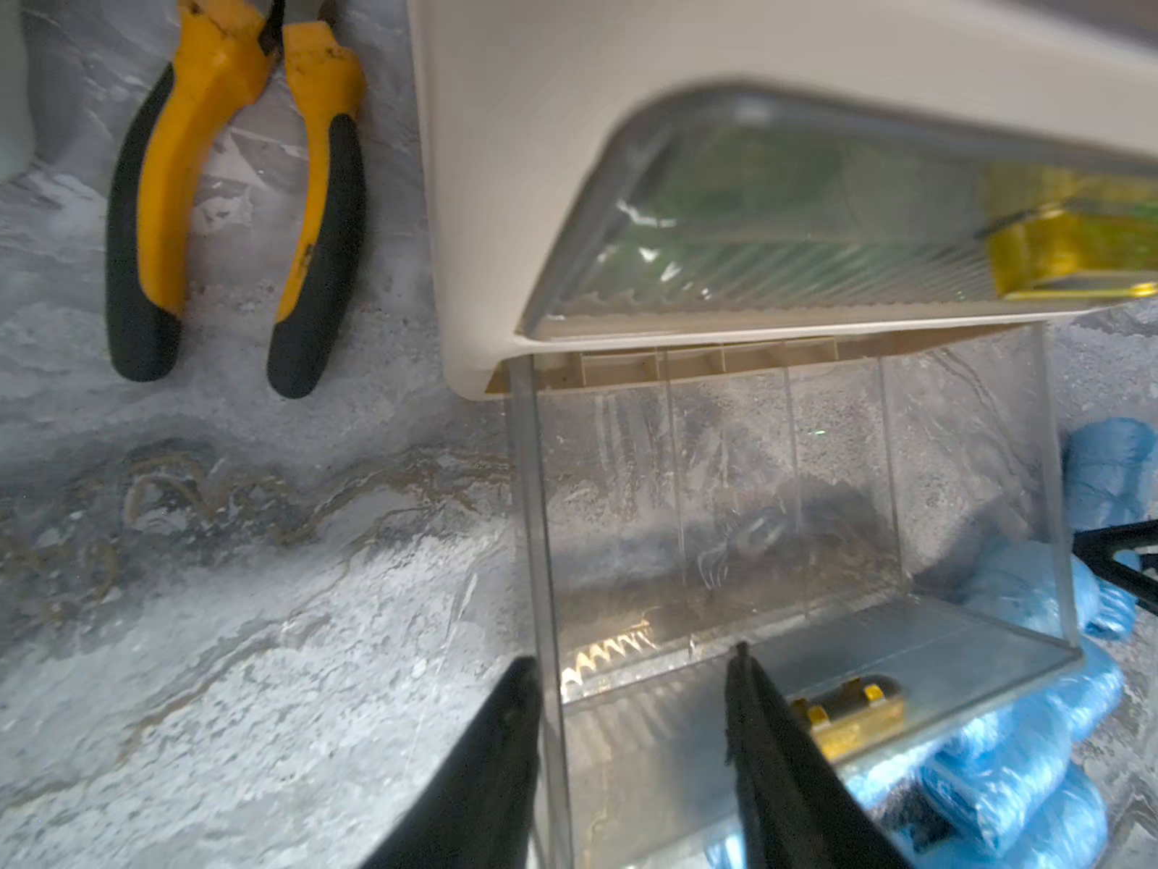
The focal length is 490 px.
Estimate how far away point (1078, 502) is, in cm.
26.9
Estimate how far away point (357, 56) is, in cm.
15.3
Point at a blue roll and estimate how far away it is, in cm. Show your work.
Location: (989, 794)
Edge pixels: (950, 822), (1064, 714)
Span in pixels = sqrt((1064 - 950)^2 + (822 - 714)^2) = 157 px
Real span ≈ 6.7 cm
Distance = focal length * real span / span in pixels = 490 * 6.7 / 157 = 20.9 cm
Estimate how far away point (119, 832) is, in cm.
12.7
